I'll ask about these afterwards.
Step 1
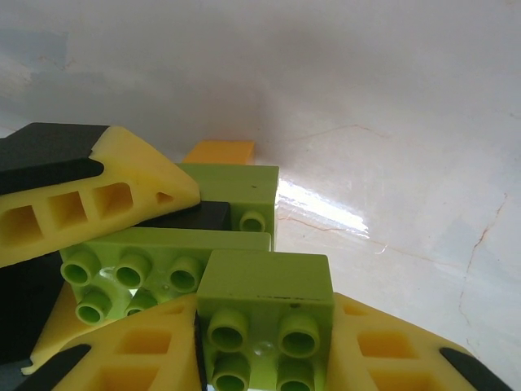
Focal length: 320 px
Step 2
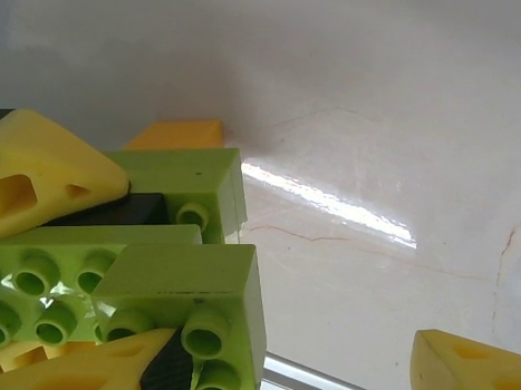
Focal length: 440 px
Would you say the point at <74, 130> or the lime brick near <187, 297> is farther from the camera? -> The point at <74, 130>
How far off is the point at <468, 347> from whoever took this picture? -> About 7.8 cm
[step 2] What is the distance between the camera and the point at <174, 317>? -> About 9.2 cm
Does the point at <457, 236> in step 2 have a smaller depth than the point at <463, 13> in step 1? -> No
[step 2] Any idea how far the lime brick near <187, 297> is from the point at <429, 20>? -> About 14.7 cm
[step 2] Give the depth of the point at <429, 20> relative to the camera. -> About 17.0 cm
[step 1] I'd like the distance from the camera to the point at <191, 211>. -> About 10.9 cm
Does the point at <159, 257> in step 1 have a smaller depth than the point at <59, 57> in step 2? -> Yes
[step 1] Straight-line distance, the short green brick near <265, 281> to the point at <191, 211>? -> About 4.4 cm
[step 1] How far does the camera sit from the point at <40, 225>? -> About 8.5 cm
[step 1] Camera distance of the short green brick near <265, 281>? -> About 7.7 cm
